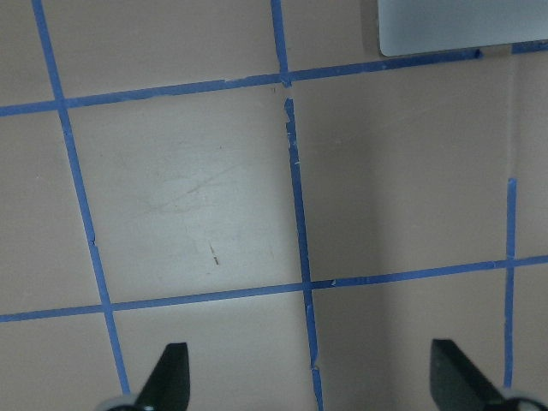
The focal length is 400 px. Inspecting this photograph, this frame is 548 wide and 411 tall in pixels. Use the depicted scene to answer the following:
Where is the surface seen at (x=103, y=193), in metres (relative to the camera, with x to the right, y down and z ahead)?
(-0.195, -0.015, 0.447)

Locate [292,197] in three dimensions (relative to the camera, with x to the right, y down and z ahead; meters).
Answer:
(0.018, -0.011, 0.450)

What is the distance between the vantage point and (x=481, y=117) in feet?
1.405

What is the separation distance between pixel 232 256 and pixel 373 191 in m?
0.179

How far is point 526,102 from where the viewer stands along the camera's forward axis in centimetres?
42.4

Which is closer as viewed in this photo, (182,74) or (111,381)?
(182,74)

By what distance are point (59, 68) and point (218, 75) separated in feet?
0.546

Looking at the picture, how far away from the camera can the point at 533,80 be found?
418mm

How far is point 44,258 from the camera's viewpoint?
18.33 inches

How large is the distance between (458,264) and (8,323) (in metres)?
0.551

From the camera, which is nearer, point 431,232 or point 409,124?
point 409,124

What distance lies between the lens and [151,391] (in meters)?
0.112

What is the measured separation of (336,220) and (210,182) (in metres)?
0.150

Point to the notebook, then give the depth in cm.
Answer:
(462, 26), 40.0 cm

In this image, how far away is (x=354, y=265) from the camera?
0.470 metres

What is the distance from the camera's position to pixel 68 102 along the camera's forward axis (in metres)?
0.423

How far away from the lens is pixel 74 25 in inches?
15.91
